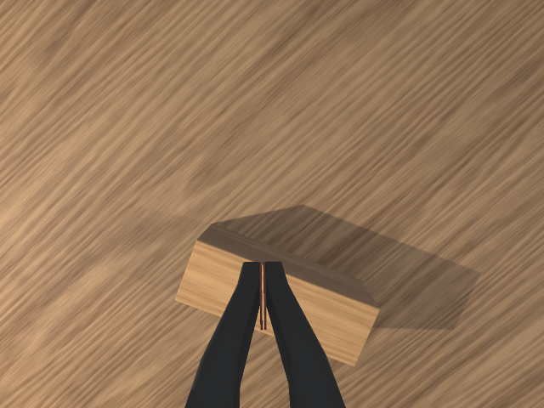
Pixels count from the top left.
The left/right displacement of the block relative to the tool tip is 3.5 centimetres to the right.
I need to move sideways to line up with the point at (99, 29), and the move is 13.1 centimetres to the left.
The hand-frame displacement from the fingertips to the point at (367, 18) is 8.9 centimetres to the right, 10.0 centimetres up and 19.8 centimetres forward.
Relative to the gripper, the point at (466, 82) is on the right.
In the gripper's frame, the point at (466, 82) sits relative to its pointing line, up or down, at 5.3 centimetres up.
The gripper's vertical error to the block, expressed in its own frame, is 6.6 centimetres down.
